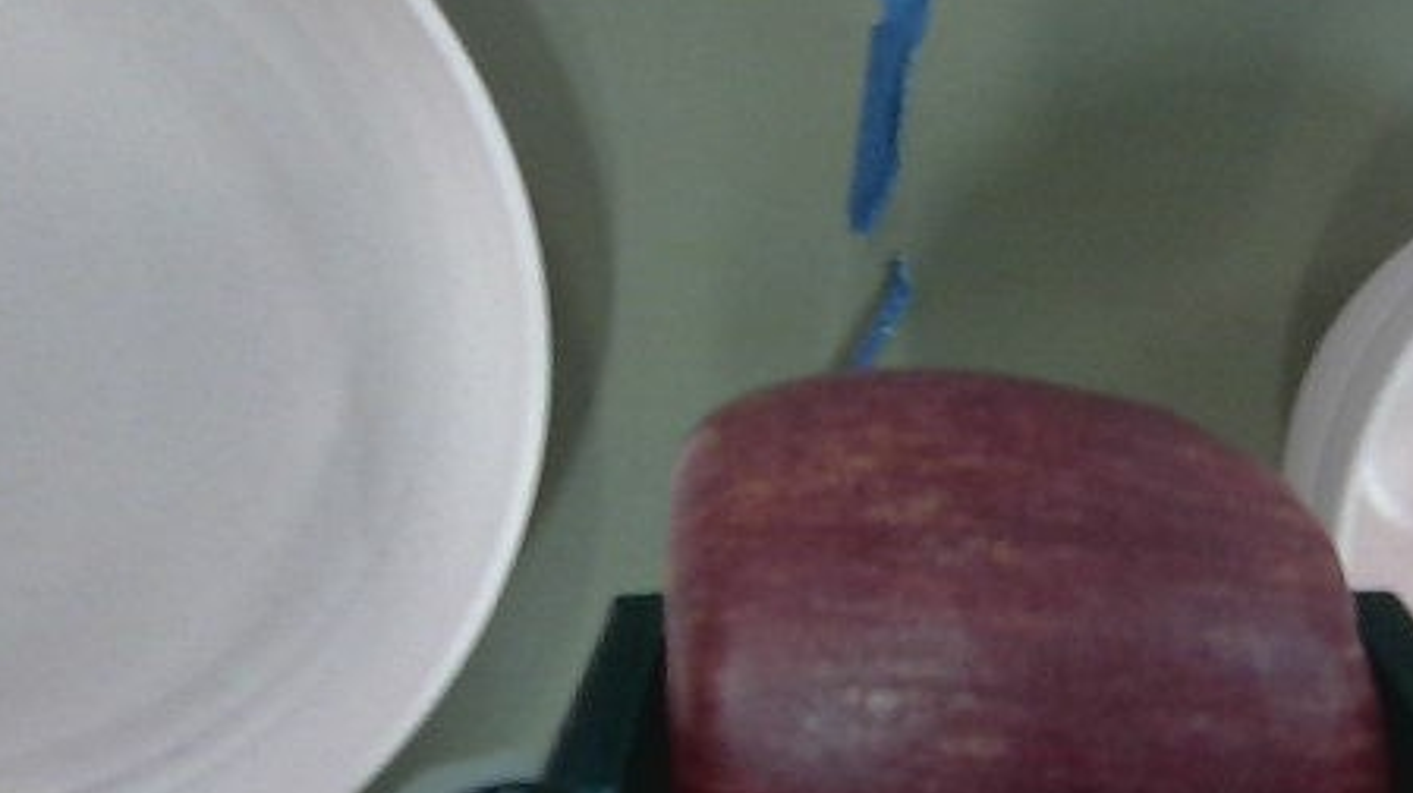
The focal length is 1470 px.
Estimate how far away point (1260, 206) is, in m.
0.28
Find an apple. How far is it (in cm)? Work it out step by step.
Position in the image: (1030, 763)
Edge pixels: (671, 720), (1379, 720)
Size in the image = 1379 - 671 = 708 px
Actual size ≈ 6.1 cm
Distance from the camera = focal length * actual size / size in the image = 1470 * 6.1 / 708 = 12.7 cm
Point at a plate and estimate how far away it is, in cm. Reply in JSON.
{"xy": [212, 316], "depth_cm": 23.6}
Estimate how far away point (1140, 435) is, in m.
0.14
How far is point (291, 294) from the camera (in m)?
0.24
